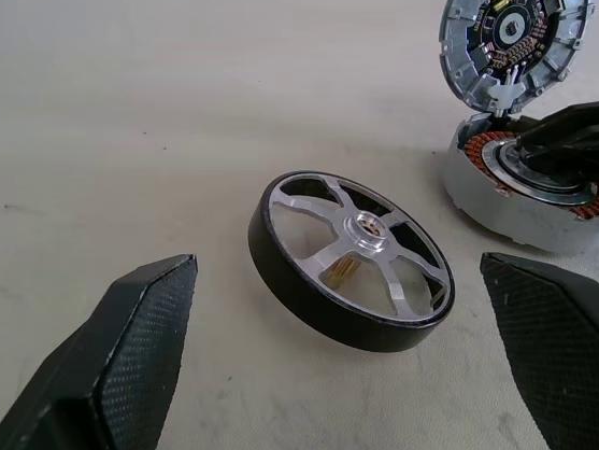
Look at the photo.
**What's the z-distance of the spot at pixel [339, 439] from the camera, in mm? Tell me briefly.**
Depth: 134 millimetres.

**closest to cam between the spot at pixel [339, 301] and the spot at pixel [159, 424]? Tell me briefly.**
That would be the spot at pixel [159, 424].

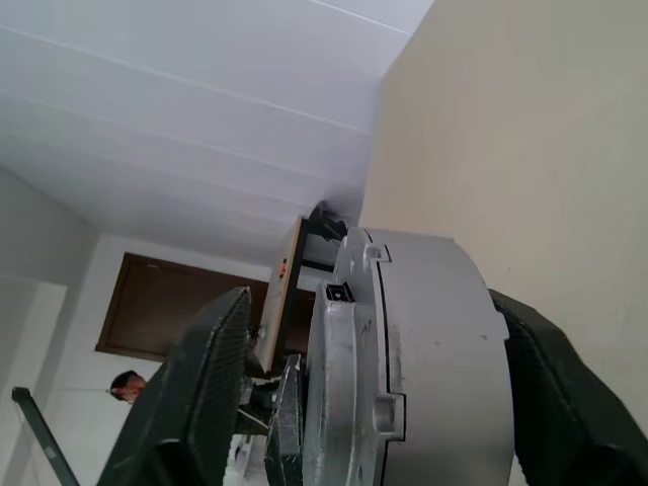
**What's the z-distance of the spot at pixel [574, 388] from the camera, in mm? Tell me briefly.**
Depth: 66 millimetres.

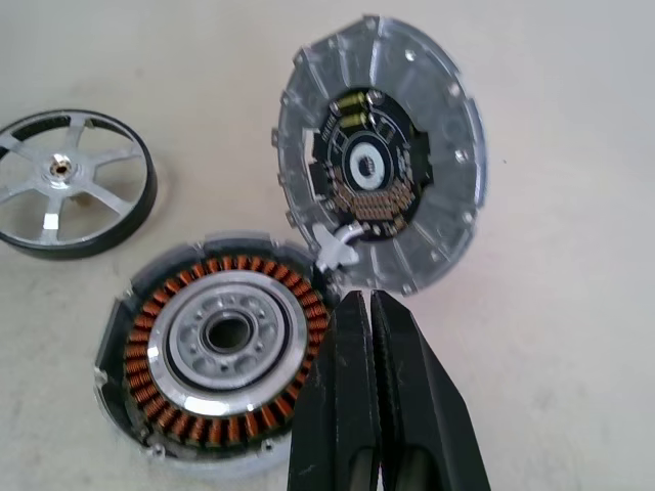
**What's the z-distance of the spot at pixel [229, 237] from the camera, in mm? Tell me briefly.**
Depth: 177 millimetres.

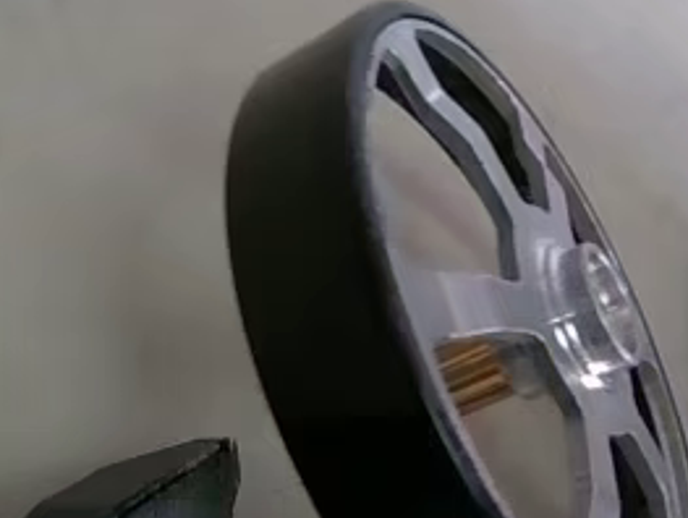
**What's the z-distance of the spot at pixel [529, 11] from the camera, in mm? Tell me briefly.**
Depth: 245 millimetres.

